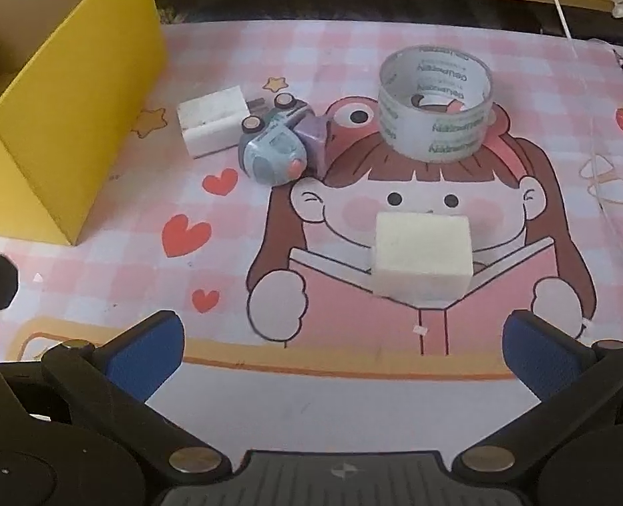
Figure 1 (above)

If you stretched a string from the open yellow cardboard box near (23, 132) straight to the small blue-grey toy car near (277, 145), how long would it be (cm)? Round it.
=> 16 centimetres.
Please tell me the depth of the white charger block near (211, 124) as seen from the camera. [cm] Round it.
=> 33 centimetres.
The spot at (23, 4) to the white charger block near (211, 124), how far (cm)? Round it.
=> 26 centimetres.
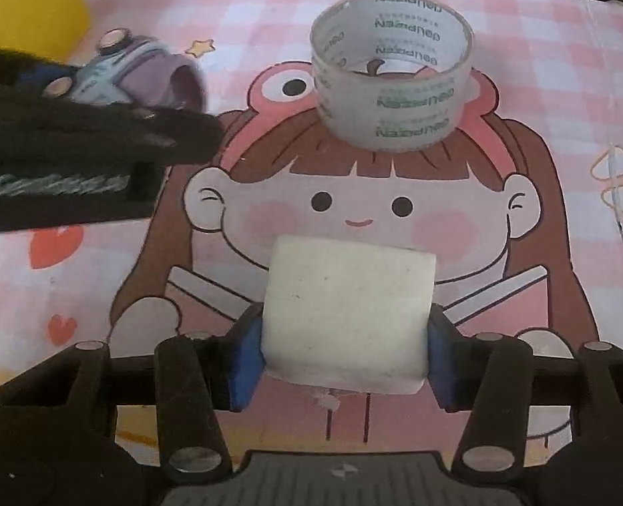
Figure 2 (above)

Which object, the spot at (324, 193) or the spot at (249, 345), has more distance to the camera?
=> The spot at (324, 193).
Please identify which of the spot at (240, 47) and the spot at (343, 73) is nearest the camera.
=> The spot at (343, 73).
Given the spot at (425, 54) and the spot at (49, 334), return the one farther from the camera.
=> The spot at (425, 54).
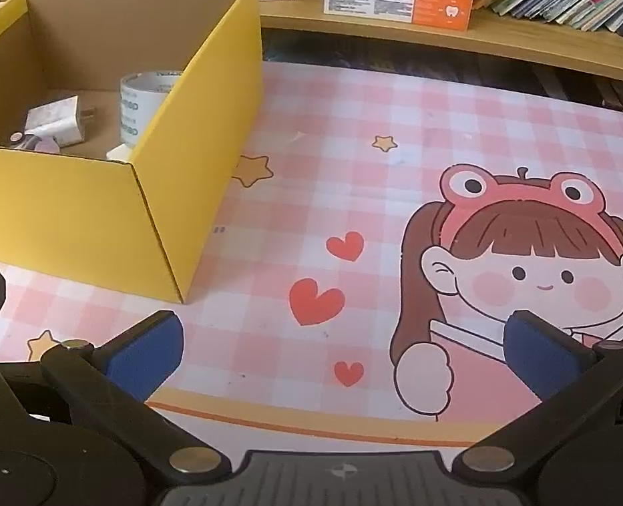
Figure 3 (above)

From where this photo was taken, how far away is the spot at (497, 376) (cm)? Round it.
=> 27 centimetres.
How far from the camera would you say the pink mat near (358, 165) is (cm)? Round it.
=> 38 centimetres.
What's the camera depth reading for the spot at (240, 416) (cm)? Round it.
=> 26 centimetres.
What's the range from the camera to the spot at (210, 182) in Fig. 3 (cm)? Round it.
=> 32 centimetres.
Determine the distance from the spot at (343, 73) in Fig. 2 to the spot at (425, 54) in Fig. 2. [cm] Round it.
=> 8 centimetres.
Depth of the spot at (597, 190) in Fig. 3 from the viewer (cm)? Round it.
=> 36 centimetres.
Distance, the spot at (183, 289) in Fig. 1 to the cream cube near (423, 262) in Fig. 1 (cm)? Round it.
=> 14 centimetres.
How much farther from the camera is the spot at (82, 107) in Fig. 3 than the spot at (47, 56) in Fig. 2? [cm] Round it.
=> 13 centimetres.
